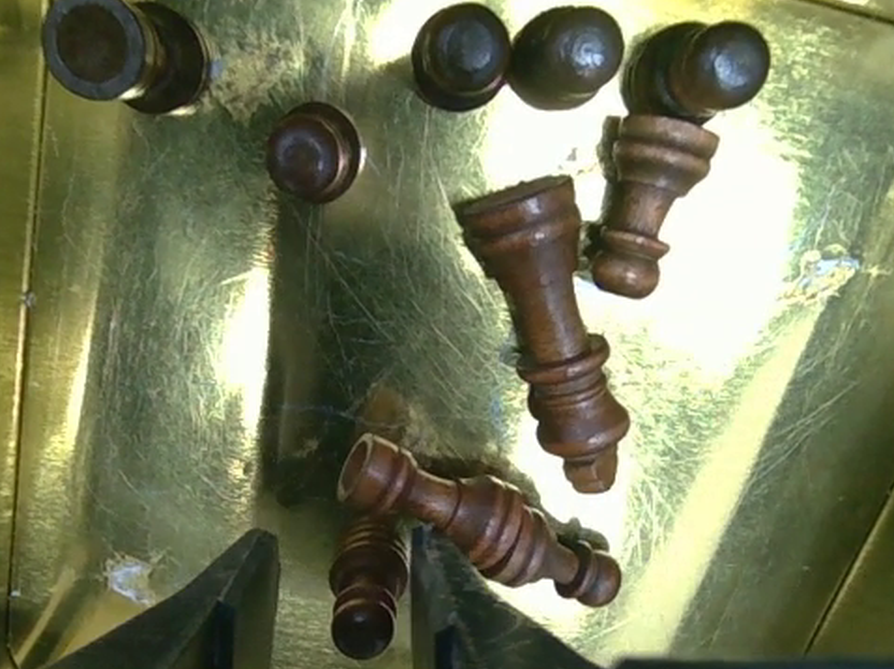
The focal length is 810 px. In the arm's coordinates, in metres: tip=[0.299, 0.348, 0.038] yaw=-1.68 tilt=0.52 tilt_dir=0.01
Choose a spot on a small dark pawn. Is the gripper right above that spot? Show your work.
Small dark pawn: at (569, 45)
Going straight down, the gripper lands at: (342, 529)
Error right in the image ~ 0.033 m
Error up in the image ~ 0.082 m
Image right, in the arm's axes = (cos(yaw), sin(yaw)) = (cos(-1.68), sin(-1.68)) = (-0.109, -0.994)
Image up, in the arm's axes = (-sin(yaw), cos(yaw)) = (0.994, -0.109)
Move = error right * image right + error up * image up = 0.033 * (-0.109, -0.994) + 0.082 * (0.994, -0.109) = (0.078, -0.042) m
Target = tip + move = (0.299, 0.348) + (0.078, -0.042) = (0.377, 0.306) m
Distance to move = sqrt(0.078**2 + (-0.042)**2) = 0.089 m
Lined up (within 0.02 m)? 0.089 >= 0.02, so no
